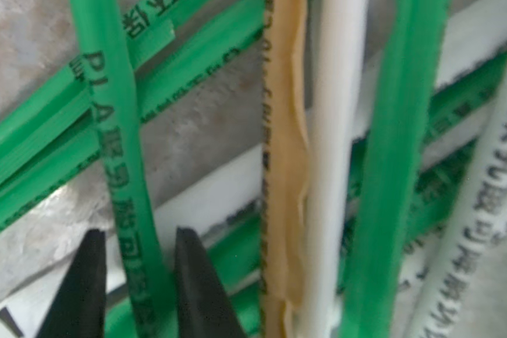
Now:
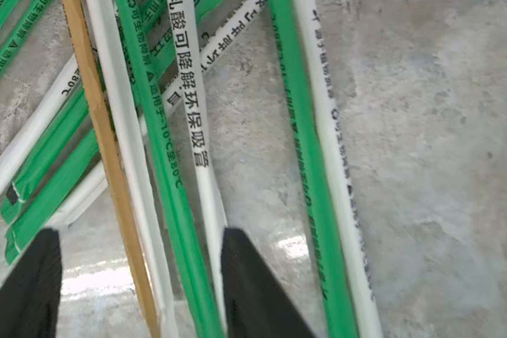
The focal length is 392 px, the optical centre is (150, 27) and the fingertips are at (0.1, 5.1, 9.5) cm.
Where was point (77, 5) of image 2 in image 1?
[292, 110]
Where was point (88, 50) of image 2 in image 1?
[293, 190]
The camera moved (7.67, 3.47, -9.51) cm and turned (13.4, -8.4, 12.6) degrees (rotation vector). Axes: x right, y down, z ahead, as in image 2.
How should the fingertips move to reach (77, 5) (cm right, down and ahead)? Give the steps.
Match in image 1: (292, 110)
Lens distortion: small
Corrected for the turn = (292, 110) rotated by (-13.4, 8.4, -12.6) degrees = (403, 176)
Shift in x = 403 - 77 = 326 px
Pixels from centre = 403 - 150 = 253 px
Depth = (focal length * move right - pixels from centre * move ahead) / shift = (392 * 7.67 - 253 * (-9.51)) / 326 = (3006.64 - (-2406.03)) / 326 = 5412.67 / 326 = 16.6 cm
Right of the camera = (x - centre x) * depth / focal length = (77 - 150) * 16.6 / 392 = -3.1 cm
Down from the camera = (y - centre y) * depth / focal length = (5 - 27) * 16.6 / 392 = -0.9 cm
Offset = (right, down, depth) - fingertips = (-3.1, -0.9, 16.6) - (0.1, 5.1, 9.5) = (-3.2, -6.0, 7.1) cm
Between the fingers? no
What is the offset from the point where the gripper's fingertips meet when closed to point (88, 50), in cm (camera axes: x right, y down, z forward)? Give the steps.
Match in image 1: (293, 190)
Lens distortion: small
Corrected for the turn = (293, 190) rotated by (-13.4, 8.4, -12.6) degrees = (440, 278)
Shift in x = 440 - 88 = 352 px
Pixels from centre = 440 - 150 = 290 px
Depth = (focal length * move right - pixels from centre * move ahead) / shift = (392 * 7.67 - 290 * (-9.51)) / 352 = (3006.64 - (-2757.9)) / 352 = 5764.54 / 352 = 16.4 cm
Right of the camera = (x - centre x) * depth / focal length = (88 - 150) * 16.4 / 392 = -2.6 cm
Down from the camera = (y - centre y) * depth / focal length = (50 - 27) * 16.4 / 392 = 1.0 cm
Offset = (right, down, depth) - fingertips = (-2.6, 1.0, 16.4) - (0.1, 5.1, 9.5) = (-2.7, -4.1, 6.9) cm
Between the fingers? no
